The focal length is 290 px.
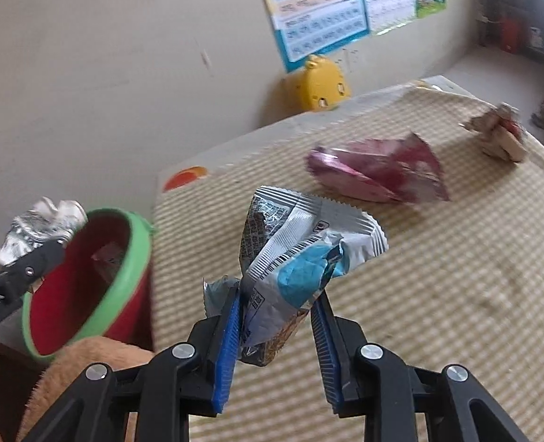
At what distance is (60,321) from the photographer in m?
0.35

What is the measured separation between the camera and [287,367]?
206mm

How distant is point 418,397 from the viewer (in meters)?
0.06

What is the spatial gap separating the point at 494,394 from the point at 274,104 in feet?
2.39

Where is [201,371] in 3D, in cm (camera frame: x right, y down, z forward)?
(-2.0, 4.1, 7.0)

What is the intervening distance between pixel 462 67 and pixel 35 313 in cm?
203.6

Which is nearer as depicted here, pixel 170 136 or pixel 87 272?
pixel 87 272

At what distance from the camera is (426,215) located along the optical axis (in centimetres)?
25.7

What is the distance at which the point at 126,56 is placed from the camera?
421 mm

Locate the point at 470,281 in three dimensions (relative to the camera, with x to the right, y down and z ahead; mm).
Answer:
(171, 52, 203)

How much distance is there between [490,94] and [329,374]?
1616 millimetres

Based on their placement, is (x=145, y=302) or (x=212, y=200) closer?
(x=145, y=302)

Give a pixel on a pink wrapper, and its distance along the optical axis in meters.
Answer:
[379,173], 0.269 meters

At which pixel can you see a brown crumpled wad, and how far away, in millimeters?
(499, 133), 244 millimeters

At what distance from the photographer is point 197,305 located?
0.26 meters

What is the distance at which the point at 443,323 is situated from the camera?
191 millimetres

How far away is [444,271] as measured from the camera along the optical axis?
21.8 cm

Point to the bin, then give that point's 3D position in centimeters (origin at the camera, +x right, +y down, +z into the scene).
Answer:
(97, 281), at (-30.6, 10.4, 43.1)

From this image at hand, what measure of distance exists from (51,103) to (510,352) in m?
0.69

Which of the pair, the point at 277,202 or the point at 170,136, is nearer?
the point at 277,202

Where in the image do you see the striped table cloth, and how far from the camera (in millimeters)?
(463,310), 191 millimeters

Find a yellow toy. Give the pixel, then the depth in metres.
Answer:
(318, 84), 0.658 metres
